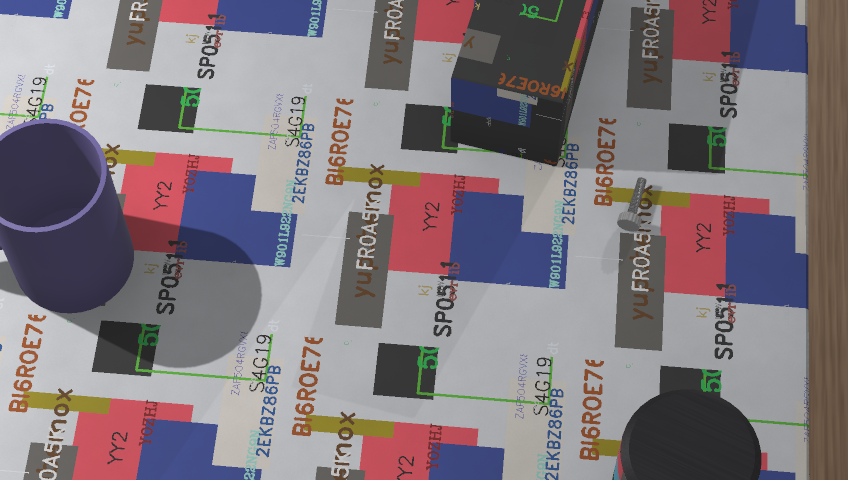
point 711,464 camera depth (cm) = 96.9
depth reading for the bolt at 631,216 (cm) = 114.5
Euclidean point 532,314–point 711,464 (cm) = 19.6
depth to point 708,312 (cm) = 113.0
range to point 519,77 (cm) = 111.7
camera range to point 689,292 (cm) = 113.7
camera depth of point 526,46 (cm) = 112.7
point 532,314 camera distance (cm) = 113.0
